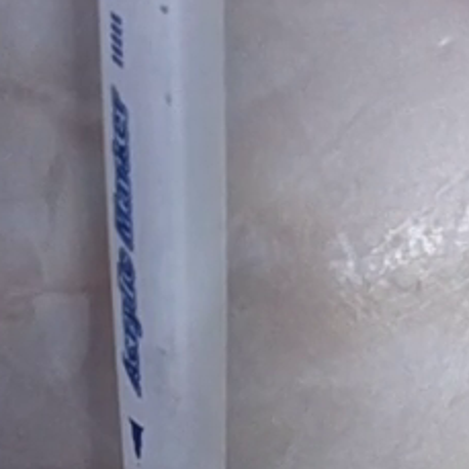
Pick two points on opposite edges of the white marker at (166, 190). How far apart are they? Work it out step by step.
Physical size ≈ 1.2 cm
Edges: (110, 192), (225, 189)
Size in the image = sqrt((225 - 110)^2 + (192 - 189)^2) = 115 px
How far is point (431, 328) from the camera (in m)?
0.09
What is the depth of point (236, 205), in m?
0.08
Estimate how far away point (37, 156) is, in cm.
8.1
